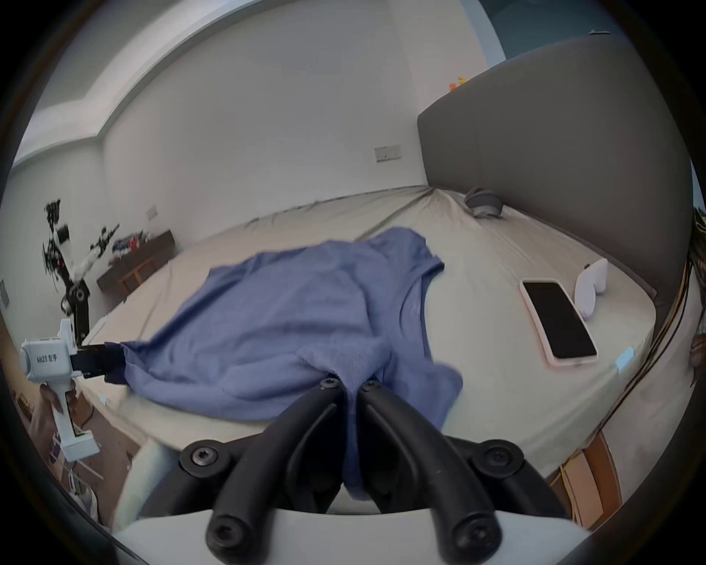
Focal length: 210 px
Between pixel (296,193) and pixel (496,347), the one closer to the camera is pixel (496,347).
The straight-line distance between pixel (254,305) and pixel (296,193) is 1265 millimetres.
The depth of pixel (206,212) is 1387 millimetres.
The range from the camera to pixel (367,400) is 77 millimetres.
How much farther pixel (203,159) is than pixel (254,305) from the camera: 833 millimetres.
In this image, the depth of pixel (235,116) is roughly 1032 millimetres.
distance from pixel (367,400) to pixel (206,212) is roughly 1897 millimetres
